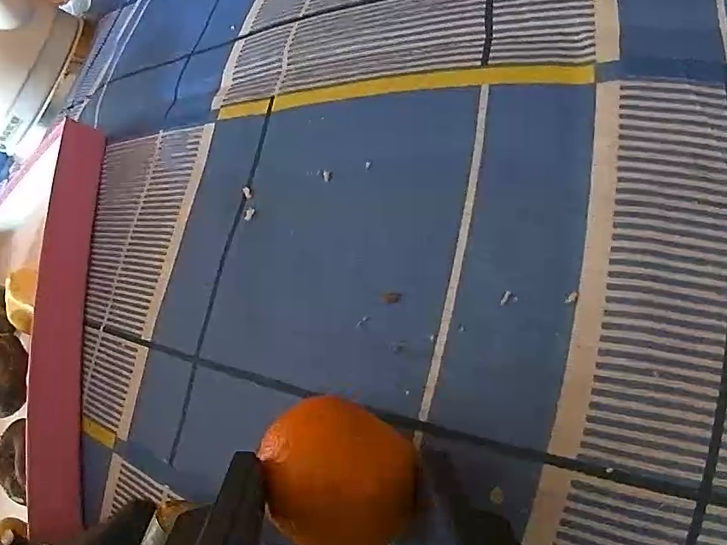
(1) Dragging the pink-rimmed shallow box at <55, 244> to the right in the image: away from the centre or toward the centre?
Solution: toward the centre
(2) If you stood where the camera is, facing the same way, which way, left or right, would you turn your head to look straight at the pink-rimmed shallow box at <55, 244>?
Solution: left
